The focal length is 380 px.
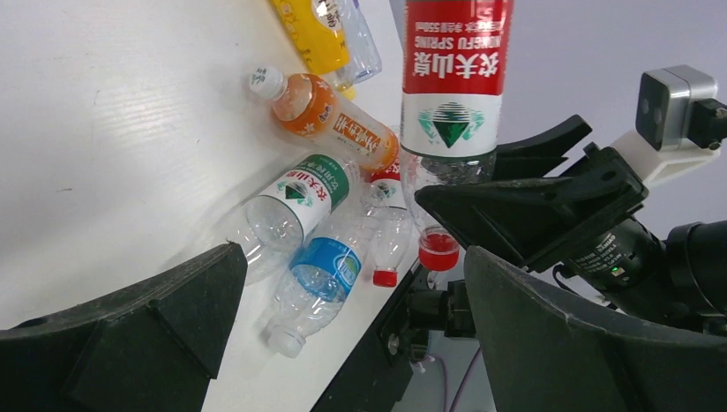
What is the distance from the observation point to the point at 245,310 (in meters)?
0.358

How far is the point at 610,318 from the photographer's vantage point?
0.254 feet

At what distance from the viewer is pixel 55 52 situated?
0.253 m

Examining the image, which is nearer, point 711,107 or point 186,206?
point 711,107

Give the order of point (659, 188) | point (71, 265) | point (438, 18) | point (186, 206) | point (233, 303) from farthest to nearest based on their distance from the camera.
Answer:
point (659, 188)
point (186, 206)
point (71, 265)
point (438, 18)
point (233, 303)

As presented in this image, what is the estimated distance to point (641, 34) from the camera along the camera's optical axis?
0.566 meters

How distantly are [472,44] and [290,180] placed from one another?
21.1 centimetres

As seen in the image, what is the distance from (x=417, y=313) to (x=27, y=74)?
51.6 centimetres

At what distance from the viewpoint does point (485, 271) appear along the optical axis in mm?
123

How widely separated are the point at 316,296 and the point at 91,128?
232 millimetres

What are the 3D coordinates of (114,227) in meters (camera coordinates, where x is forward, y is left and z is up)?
(0.272, 0.178, -0.015)

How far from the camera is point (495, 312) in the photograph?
113 millimetres

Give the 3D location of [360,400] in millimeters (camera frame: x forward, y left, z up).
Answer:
(490, 4, -252)

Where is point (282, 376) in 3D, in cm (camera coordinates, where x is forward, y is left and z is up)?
(38.6, 8.2, -17.3)

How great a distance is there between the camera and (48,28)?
0.826 feet

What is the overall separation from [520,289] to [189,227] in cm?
29.0

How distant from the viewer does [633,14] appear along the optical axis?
559 mm

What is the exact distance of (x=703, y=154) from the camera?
0.215m

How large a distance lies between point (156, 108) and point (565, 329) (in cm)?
32.8

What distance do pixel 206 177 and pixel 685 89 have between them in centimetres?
34.3

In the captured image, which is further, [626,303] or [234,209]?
[234,209]

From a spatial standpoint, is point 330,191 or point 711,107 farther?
point 330,191

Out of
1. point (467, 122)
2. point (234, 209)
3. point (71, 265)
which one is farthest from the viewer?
point (234, 209)
